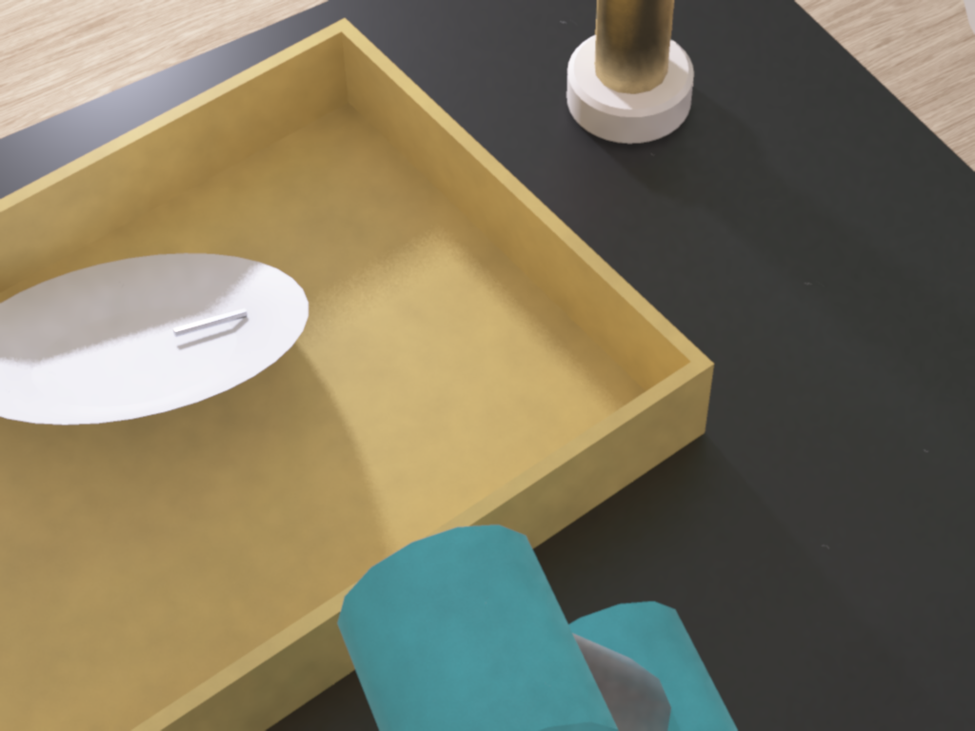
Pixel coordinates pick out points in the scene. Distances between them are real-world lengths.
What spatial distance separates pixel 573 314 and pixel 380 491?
0.188m

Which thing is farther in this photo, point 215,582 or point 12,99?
point 12,99

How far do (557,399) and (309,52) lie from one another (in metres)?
0.319

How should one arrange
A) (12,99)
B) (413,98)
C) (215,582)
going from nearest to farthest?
(215,582) → (413,98) → (12,99)

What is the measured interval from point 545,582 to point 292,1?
5.867 ft

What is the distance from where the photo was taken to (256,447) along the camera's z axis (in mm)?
1259

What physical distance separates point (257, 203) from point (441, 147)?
0.143 metres

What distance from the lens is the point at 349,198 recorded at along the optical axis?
1.389 m

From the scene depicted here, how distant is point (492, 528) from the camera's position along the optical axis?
0.878 metres

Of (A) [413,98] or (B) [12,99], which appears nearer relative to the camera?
(A) [413,98]

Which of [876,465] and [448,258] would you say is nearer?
[876,465]

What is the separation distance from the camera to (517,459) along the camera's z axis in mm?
1252

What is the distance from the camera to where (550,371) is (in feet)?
4.245

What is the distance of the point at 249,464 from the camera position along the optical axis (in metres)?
1.252

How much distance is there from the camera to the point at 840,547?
3.976ft

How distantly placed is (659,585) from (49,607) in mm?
377

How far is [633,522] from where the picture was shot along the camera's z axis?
1225 millimetres

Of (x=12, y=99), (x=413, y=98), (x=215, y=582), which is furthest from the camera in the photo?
(x=12, y=99)

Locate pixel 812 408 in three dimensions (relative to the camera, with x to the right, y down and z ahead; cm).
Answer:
(21.5, 2.9, 127.7)

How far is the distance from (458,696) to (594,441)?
0.371m

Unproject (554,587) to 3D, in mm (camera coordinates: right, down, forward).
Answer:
(42, 138, 1197)

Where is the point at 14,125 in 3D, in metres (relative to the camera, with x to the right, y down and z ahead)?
(-0.593, -0.301, 2.418)

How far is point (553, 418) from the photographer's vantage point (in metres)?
1.271
